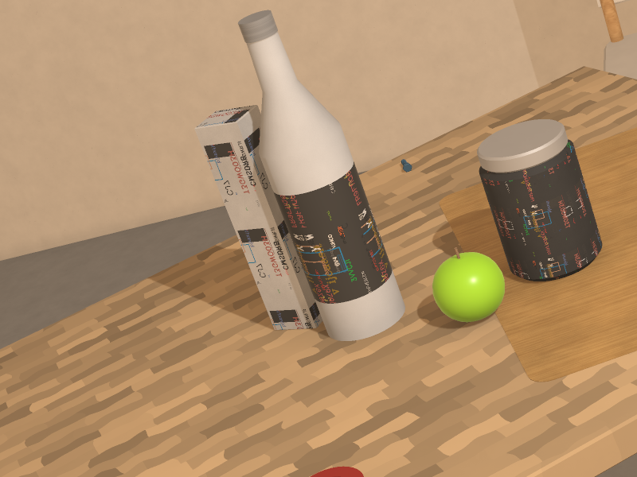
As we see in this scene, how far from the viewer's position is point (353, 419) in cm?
116.1

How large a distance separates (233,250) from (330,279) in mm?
336

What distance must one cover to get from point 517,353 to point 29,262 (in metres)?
3.496

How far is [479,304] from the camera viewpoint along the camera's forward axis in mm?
1211

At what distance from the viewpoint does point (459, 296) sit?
1.210 m

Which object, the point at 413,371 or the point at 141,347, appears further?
the point at 141,347

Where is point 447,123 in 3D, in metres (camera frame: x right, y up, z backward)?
(0.372, 0.331, -4.105)

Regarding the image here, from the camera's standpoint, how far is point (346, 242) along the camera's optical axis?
4.097 feet

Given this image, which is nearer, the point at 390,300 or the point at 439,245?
the point at 390,300

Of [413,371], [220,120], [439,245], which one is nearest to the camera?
[413,371]

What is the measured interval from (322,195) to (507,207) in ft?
0.529

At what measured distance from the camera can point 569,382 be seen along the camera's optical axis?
43.32 inches

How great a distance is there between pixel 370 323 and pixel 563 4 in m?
2.774

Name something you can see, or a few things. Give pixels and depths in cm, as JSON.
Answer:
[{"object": "bottle", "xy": [320, 195], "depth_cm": 123.0}, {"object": "box", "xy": [257, 216], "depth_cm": 129.9}]

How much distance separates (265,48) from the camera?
3.944ft

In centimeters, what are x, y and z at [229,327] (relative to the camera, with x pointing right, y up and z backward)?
(-8.7, -8.7, -140.3)

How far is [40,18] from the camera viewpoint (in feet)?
13.777

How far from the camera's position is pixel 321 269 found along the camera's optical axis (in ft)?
4.138
